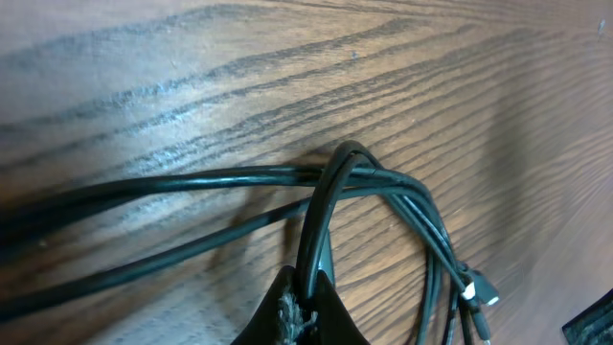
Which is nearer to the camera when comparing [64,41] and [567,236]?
[64,41]

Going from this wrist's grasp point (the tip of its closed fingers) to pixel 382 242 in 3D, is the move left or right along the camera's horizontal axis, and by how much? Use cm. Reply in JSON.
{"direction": "right", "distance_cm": 3.9}

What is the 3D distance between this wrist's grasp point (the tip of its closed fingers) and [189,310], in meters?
0.041

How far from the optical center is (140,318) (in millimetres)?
95

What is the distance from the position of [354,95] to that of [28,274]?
131mm

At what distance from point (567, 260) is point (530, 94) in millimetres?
197

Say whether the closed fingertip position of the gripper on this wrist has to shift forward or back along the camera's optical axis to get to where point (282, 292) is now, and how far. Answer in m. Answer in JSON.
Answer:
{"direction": "back", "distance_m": 0.021}

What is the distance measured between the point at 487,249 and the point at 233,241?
0.198 meters

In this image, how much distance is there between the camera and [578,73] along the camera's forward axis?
0.349 meters

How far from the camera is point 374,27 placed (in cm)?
15.3

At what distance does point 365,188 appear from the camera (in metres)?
0.136

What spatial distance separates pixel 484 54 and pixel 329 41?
0.144 meters

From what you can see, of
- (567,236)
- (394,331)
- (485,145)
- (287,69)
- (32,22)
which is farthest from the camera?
(567,236)

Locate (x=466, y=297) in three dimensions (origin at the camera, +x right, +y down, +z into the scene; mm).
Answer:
(98, 76, 190)

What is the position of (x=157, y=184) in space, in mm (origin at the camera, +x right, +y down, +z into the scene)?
(-46, 3, 96)

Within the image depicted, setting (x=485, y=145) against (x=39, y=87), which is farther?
(x=485, y=145)

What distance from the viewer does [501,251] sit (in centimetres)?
24.0

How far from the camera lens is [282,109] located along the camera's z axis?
0.123 m

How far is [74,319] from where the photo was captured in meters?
0.085

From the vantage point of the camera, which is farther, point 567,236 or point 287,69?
point 567,236

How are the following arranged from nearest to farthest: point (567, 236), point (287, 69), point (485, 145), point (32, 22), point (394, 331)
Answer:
point (32, 22), point (287, 69), point (394, 331), point (485, 145), point (567, 236)

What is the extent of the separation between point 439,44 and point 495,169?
107 millimetres

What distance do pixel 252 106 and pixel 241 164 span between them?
2.2 centimetres

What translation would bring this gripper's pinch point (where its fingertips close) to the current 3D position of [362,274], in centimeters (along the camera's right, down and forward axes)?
(2.8, 1.5, 5.5)

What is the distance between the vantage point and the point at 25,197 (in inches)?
3.10

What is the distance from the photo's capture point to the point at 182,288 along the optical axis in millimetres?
102

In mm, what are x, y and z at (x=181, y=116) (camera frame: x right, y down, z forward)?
(-41, -18, 101)
